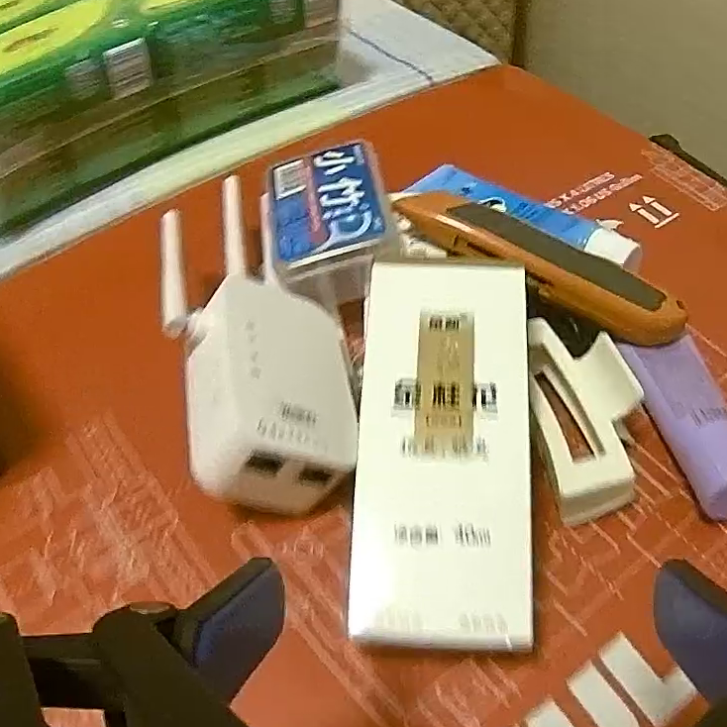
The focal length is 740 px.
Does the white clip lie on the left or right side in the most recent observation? right
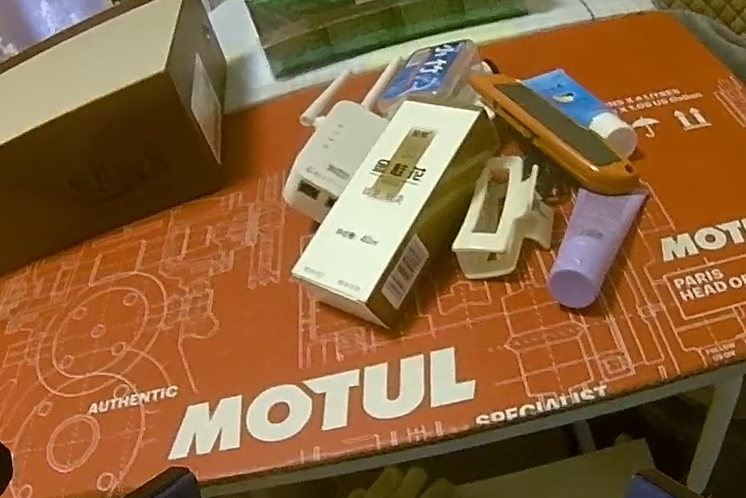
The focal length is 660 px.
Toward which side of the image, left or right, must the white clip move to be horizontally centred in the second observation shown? left
